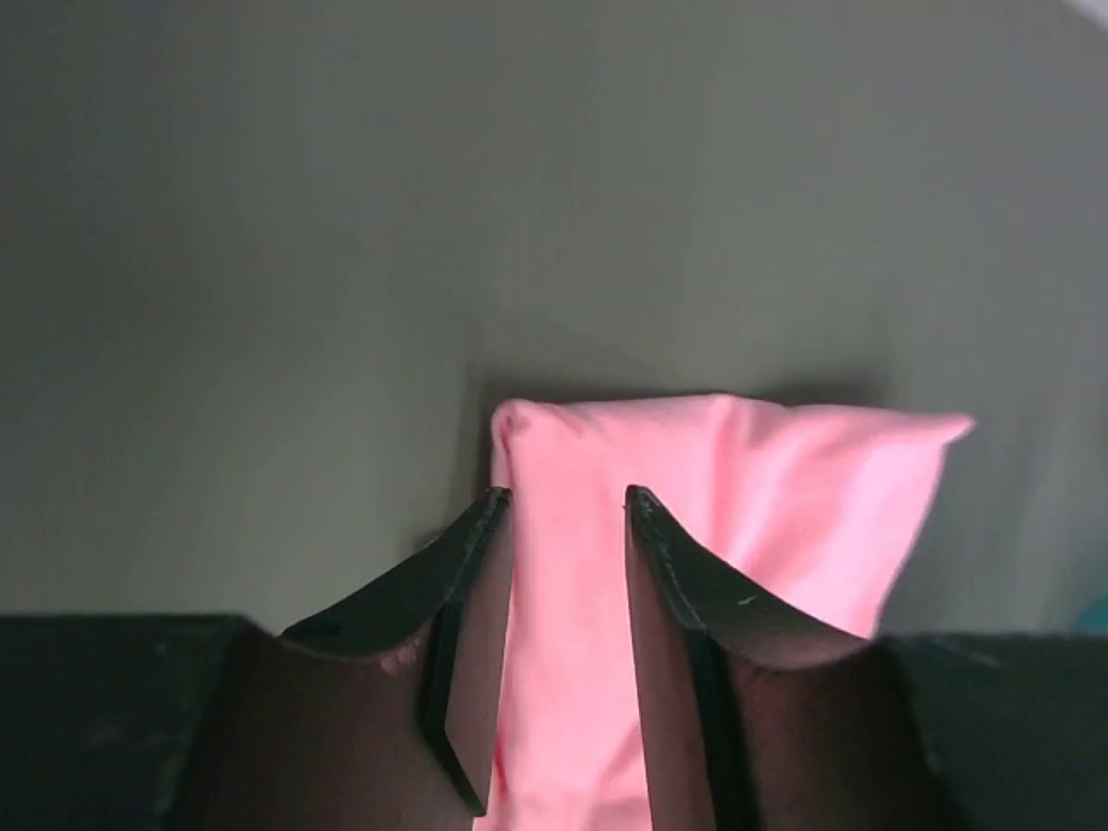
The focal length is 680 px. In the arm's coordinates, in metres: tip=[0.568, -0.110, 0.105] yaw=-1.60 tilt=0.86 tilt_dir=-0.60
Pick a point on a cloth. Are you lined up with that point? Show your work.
Cloth: pixel (809, 497)
Where the gripper would land if it went straight down: (434, 438)
Gap right in the image ≈ 0.161 m
Gap up in the image ≈ -0.041 m
Image right, in the arm's axes = (cos(yaw), sin(yaw)) = (cos(-1.60), sin(-1.60)) = (-0.029, -1.000)
Image up, in the arm's axes = (-sin(yaw), cos(yaw)) = (1.000, -0.029)
Move = gap right * image right + gap up * image up = 0.161 * (-0.029, -1.000) + (-0.041) * (1.000, -0.029) = (-0.046, -0.160) m
Target = tip + move = (0.568, -0.110) + (-0.046, -0.160) = (0.522, -0.270) m
Length of the move = sqrt((-0.046)^2 + (-0.160)^2) = 0.166 m
Lined up (within 0.02 m)? 0.166 >= 0.02, so no
